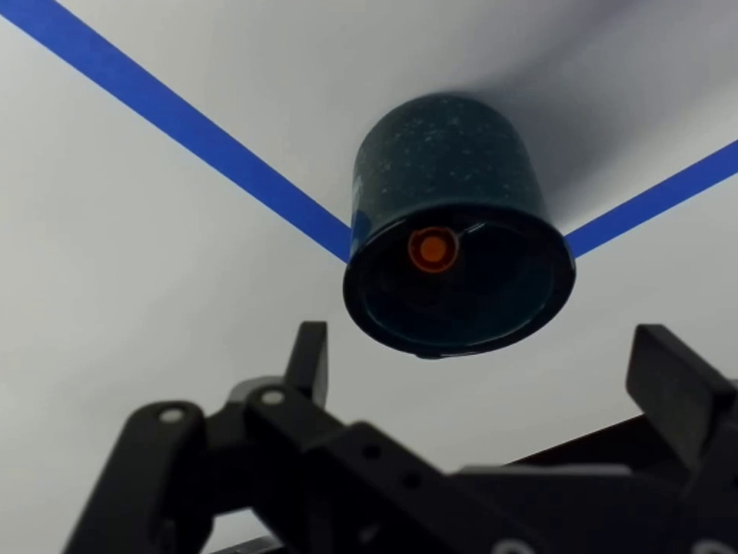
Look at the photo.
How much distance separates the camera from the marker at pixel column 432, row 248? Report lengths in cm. The depth is 21.9 cm.
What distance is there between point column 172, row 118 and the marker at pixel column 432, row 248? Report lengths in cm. Estimated: 16.8 cm.
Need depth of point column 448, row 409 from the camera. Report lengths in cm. About 52.3 cm from the camera.
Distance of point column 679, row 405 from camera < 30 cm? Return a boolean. True
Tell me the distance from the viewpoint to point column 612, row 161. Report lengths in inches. Maybe 12.8 in.
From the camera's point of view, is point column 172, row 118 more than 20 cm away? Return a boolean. True
